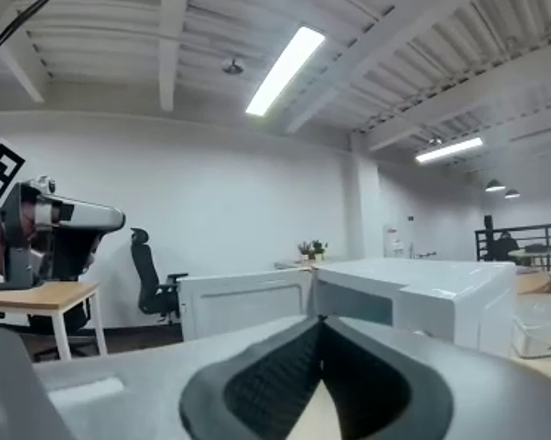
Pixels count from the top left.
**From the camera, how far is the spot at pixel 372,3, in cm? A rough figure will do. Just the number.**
125

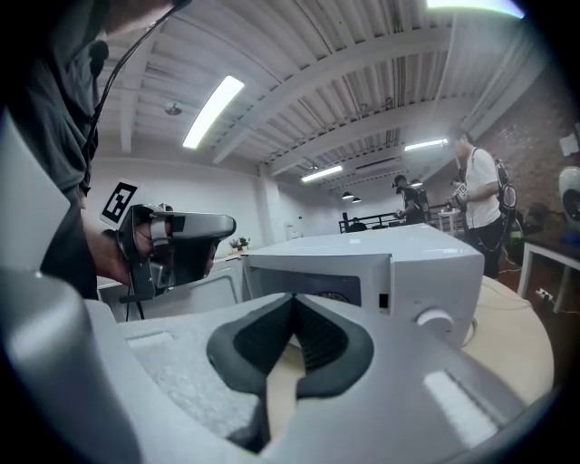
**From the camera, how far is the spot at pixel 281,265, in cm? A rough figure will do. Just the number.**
25

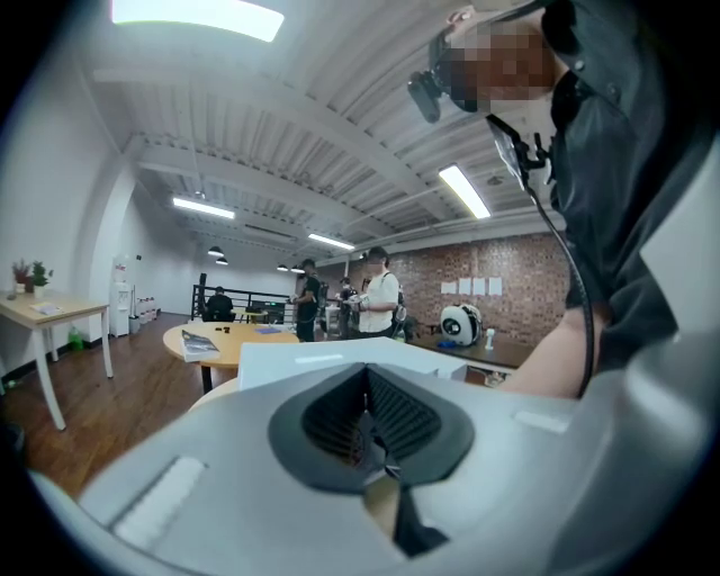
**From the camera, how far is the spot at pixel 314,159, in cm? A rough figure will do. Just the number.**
200

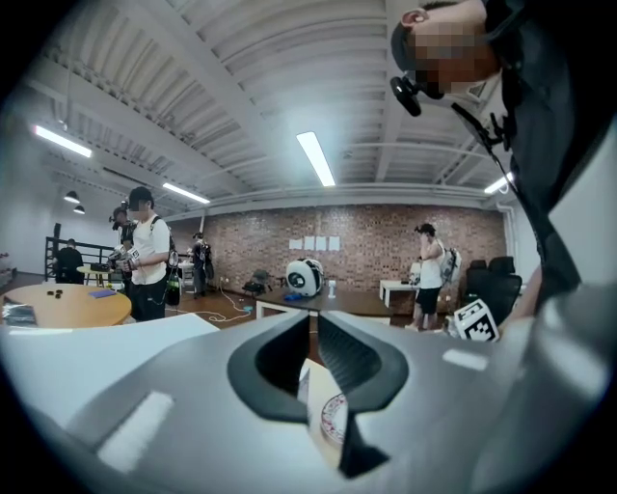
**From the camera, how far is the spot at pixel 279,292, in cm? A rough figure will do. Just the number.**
149

